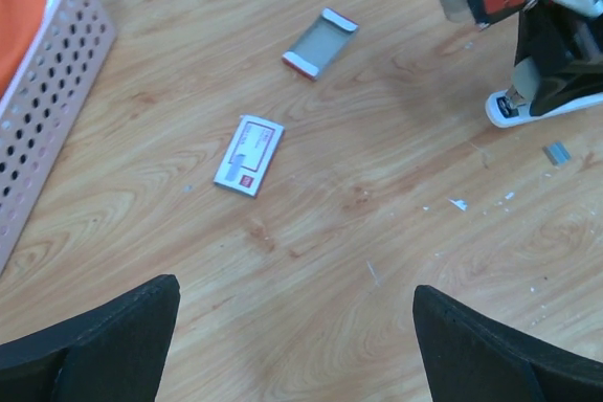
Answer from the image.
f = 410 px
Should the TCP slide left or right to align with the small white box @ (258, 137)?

left

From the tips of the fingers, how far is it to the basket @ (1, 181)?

293 millimetres

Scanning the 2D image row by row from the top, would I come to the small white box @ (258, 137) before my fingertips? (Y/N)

Y

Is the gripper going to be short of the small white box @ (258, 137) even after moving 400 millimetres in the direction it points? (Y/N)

N

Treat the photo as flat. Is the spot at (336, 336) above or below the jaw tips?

below

